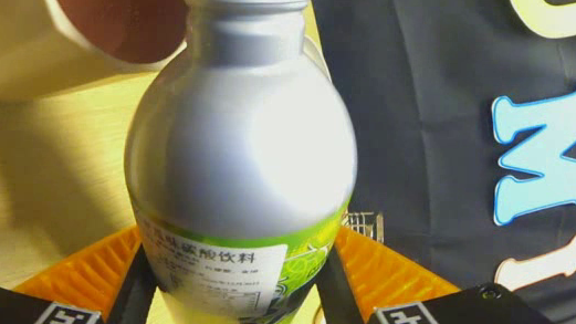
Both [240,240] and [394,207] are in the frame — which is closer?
[240,240]

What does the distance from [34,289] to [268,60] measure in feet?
0.341

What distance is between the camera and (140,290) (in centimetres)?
11.1

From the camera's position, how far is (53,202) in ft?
0.670

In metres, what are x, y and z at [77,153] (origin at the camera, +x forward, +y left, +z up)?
(0.222, 0.144, 0.001)

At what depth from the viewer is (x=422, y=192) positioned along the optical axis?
798 mm

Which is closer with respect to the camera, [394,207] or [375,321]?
[375,321]

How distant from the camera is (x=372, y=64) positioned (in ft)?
2.476

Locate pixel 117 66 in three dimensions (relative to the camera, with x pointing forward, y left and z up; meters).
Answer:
(0.123, 0.065, 0.040)

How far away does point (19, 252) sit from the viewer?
0.178 metres

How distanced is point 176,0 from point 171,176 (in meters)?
0.120

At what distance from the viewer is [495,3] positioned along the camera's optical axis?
24.86 inches

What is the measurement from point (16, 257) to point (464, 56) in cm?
82.0

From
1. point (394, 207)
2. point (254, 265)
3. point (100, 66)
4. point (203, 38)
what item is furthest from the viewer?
point (394, 207)

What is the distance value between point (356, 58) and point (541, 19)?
1.512 feet

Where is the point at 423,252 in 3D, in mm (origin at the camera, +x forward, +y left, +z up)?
(832, -335, -270)

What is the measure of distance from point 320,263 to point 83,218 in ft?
0.604

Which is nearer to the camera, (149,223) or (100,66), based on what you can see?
(149,223)

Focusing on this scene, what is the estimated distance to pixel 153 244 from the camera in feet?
0.329

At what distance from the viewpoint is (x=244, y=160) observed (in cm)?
7.7

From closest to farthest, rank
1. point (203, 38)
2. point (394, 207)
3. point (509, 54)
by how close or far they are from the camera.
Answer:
1. point (203, 38)
2. point (509, 54)
3. point (394, 207)

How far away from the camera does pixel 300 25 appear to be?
0.079 meters
